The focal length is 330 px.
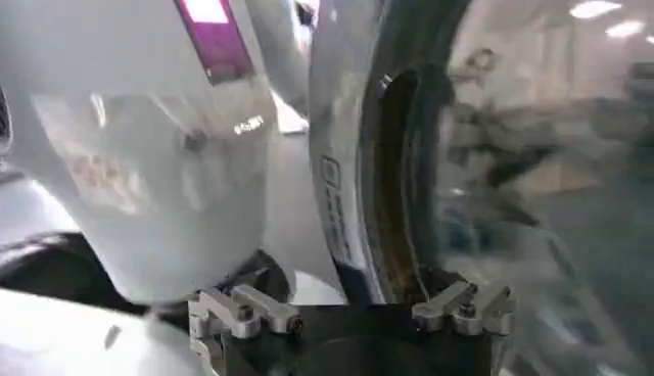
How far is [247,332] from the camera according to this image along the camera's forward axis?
0.434 feet

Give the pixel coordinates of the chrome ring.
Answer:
(342, 153)
